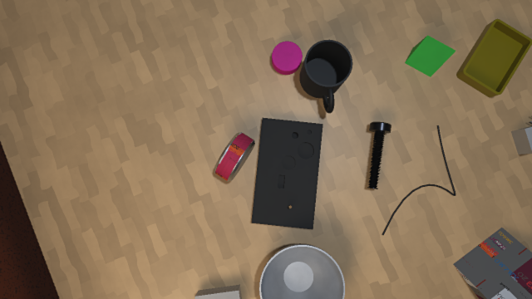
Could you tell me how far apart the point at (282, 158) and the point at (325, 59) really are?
8 inches
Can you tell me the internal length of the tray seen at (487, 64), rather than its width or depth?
4 inches
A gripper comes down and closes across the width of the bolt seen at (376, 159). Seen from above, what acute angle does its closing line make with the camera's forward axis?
82°
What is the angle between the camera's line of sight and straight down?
4°
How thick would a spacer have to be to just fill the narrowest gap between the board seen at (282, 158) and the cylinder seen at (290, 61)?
3 inches
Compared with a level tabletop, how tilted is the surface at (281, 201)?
0°
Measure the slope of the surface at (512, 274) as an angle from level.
37°
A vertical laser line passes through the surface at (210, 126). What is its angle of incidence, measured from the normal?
0°
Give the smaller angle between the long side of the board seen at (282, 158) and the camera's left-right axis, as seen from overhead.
84°
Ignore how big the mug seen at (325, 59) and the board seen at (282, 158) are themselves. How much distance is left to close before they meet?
1 inch
